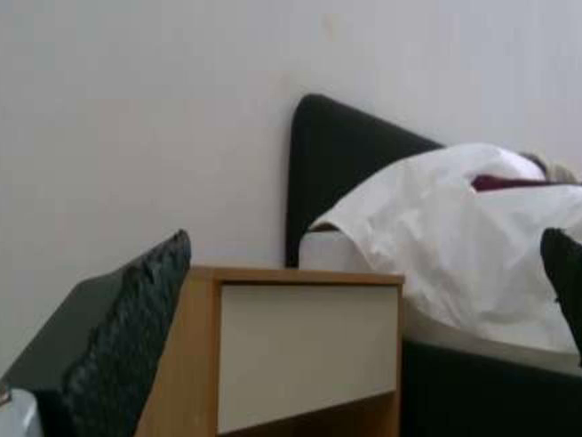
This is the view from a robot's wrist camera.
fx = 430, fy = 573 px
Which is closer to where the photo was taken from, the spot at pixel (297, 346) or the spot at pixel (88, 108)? spot at pixel (297, 346)
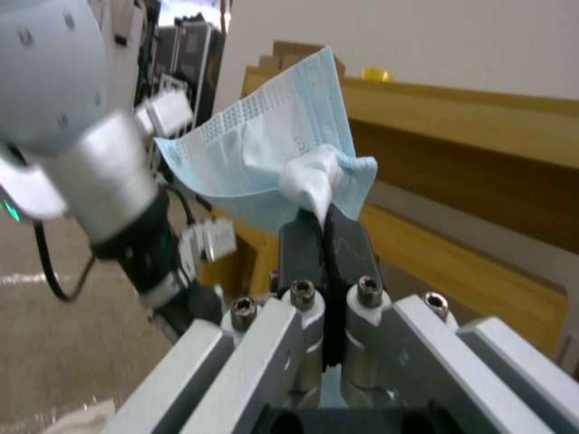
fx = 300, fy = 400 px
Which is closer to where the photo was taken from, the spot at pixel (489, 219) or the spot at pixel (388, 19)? spot at pixel (489, 219)
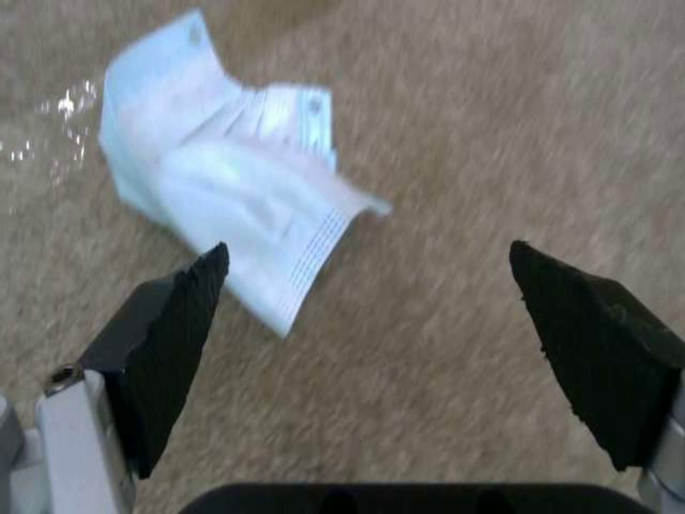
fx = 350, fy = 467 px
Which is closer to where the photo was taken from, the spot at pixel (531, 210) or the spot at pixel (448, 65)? spot at pixel (531, 210)
